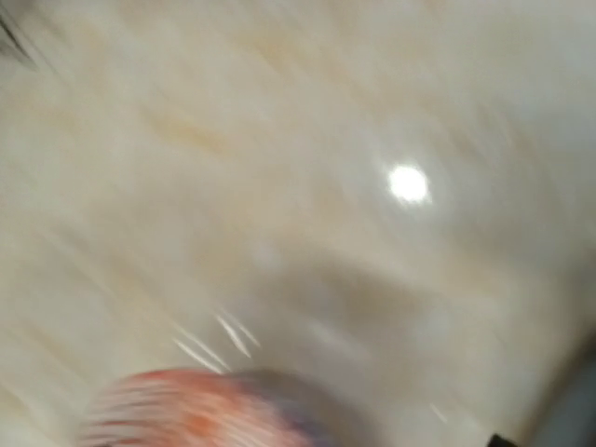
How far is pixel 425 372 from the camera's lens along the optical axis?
176 millimetres

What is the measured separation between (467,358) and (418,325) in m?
0.02

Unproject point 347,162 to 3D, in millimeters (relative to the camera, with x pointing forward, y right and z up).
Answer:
(194, 22, 25)

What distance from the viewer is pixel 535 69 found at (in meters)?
0.17

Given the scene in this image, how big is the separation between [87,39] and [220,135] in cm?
11.9

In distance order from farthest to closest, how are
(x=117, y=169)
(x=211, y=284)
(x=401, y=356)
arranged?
(x=117, y=169), (x=211, y=284), (x=401, y=356)

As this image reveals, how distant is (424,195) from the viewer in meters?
0.18

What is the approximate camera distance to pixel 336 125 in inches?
7.77

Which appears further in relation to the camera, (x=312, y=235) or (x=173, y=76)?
(x=173, y=76)

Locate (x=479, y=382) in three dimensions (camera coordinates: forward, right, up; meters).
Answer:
(0.168, 0.070, -0.060)

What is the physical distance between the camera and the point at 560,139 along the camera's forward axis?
165mm

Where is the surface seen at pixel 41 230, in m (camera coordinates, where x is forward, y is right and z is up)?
(0.254, -0.145, -0.004)

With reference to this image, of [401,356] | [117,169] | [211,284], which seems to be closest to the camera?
[401,356]

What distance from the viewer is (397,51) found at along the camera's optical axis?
0.19 metres

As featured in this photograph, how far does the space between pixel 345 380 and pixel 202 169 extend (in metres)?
0.11

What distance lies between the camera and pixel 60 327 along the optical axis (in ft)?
0.80

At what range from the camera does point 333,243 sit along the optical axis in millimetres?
193

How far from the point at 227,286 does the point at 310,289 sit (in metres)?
0.04

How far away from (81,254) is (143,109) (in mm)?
84

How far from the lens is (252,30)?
0.22m

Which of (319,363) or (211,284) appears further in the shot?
(211,284)

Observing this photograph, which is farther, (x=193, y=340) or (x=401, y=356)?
(x=193, y=340)

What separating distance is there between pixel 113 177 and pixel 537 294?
0.20 m
